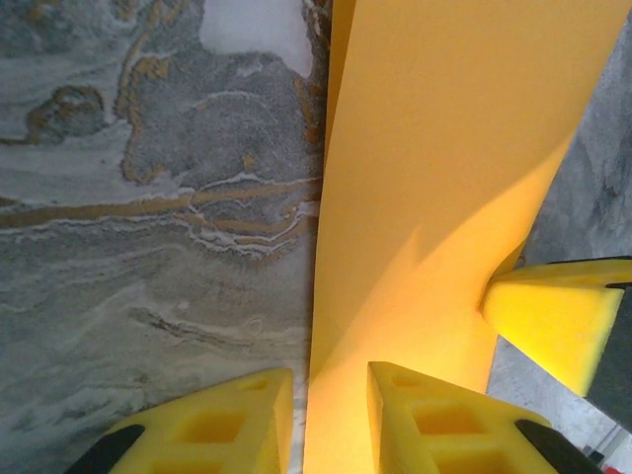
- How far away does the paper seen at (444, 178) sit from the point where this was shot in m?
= 0.11
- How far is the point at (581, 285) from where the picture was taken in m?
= 0.12
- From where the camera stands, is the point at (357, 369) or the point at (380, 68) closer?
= point at (380, 68)
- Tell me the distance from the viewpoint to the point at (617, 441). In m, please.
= 0.49
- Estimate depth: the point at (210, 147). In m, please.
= 0.06
